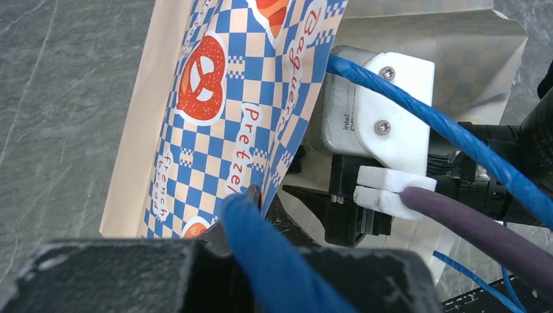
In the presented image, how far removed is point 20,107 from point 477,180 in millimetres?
558

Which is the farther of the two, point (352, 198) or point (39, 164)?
point (39, 164)

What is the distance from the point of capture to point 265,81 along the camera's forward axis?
0.495ft

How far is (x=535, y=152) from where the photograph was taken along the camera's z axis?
0.389 ft

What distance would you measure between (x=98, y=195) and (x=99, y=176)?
0.027m

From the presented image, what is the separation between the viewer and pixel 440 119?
4.02 inches

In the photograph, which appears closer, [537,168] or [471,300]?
[537,168]

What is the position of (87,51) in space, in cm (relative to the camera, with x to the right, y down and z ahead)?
(-30.1, -17.1, 44.6)

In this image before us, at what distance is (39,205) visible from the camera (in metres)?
0.384

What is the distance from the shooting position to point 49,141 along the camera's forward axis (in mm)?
406

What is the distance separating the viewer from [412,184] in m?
0.116

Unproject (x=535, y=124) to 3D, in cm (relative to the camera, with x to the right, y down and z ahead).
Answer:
(10.6, -1.4, 11.3)

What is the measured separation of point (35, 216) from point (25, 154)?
0.300 ft

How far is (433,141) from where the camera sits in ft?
0.517

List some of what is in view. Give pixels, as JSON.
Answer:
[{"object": "blue-checked bag", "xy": [229, 111]}]

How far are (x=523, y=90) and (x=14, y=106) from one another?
89.0 centimetres

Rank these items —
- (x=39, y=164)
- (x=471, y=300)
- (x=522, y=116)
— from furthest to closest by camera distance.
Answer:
(x=522, y=116) → (x=471, y=300) → (x=39, y=164)

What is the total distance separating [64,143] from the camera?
40.8 centimetres
